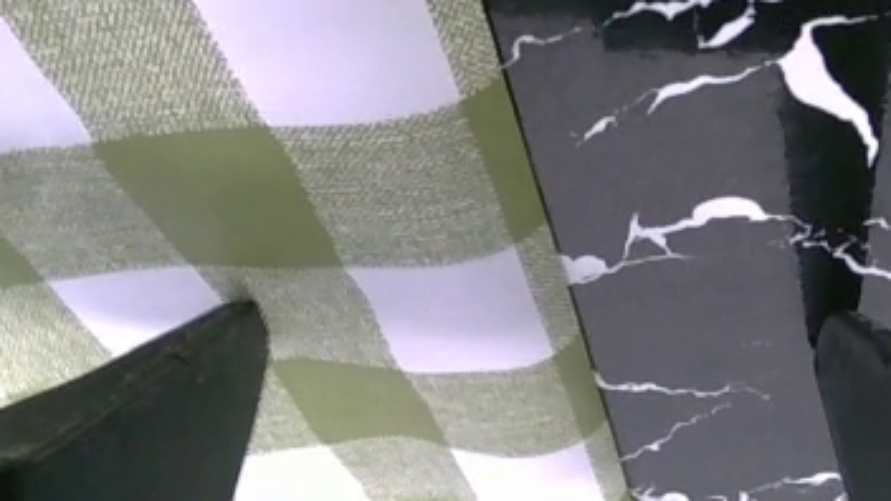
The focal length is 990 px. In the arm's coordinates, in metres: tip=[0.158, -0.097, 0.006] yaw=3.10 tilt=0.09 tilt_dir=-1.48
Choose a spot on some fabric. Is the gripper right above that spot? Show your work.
Fabric: pixel (115, 44)
Spot straight below the gripper: (535, 331)
Gap right in the picture ≈ -0.046 m
Gap up in the picture ≈ 0.054 m
Picture right, in the arm's axes = (cos(yaw), sin(yaw)) = (cos(3.10), sin(3.10)) = (-0.999, 0.042)
Picture up, in the arm's axes = (-sin(yaw), cos(yaw)) = (-0.042, -0.999)
Move = gap right × picture right + gap up × picture up = -0.046 × (-0.999, 0.042) + 0.054 × (-0.042, -0.999) = (0.044, -0.056) m
New position = tip + move = (0.158, -0.097) + (0.044, -0.056) = (0.202, -0.153) m
Distance to move = √(0.044² + (-0.056)²) = 0.071 m
Lined up (within 0.02 m)? 0.071 ≥ 0.02, so no
